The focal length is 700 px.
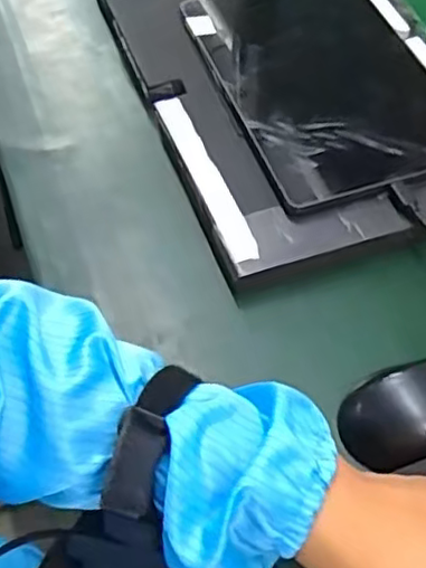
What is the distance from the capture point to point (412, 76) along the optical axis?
0.577 metres

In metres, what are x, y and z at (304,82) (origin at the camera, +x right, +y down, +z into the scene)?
(0.075, -0.166, 0.573)

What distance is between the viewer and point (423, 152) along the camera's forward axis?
1.749 ft

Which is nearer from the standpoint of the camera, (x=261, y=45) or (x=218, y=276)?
(x=218, y=276)

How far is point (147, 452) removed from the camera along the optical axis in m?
0.338

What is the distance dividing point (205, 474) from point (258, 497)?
2.8 centimetres

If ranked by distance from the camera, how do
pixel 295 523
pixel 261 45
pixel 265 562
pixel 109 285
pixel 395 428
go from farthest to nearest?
pixel 261 45 → pixel 109 285 → pixel 395 428 → pixel 265 562 → pixel 295 523

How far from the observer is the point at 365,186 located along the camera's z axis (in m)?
0.511

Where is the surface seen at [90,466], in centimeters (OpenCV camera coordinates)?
(-6.0, 8.9, 34.2)

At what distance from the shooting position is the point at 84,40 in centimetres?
63.8

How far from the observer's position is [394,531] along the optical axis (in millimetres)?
338

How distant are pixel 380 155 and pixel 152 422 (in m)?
0.294

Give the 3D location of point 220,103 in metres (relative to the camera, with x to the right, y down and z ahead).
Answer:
(0.006, -0.148, 0.570)

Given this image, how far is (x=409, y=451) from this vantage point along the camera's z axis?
1.397ft

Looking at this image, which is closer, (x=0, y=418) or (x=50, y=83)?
(x=0, y=418)

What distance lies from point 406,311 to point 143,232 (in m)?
0.203

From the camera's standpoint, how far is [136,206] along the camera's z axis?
21.18 inches

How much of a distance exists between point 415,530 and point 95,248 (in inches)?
11.63

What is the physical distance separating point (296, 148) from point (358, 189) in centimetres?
5.7

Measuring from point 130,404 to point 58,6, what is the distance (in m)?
0.461

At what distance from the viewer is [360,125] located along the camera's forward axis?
0.550 metres

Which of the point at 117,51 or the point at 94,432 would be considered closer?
the point at 94,432

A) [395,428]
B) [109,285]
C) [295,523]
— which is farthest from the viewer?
[109,285]
